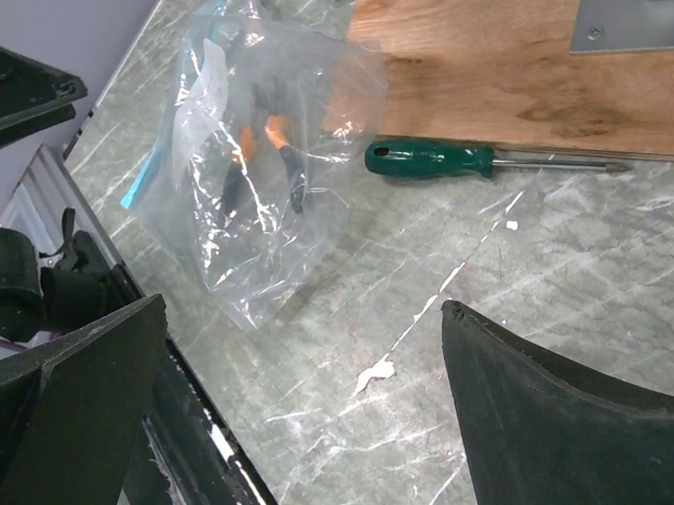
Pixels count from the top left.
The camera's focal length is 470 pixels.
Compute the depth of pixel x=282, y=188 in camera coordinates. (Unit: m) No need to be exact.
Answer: 0.40 meters
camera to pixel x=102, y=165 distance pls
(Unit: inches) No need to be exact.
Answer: 22 inches
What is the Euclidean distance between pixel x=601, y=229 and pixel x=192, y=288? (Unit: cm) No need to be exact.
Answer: 33 centimeters
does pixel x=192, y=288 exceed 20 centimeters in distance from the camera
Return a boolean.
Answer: True
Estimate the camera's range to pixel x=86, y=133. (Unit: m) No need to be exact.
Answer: 0.59 meters
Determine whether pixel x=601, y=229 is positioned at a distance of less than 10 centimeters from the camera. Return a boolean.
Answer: False
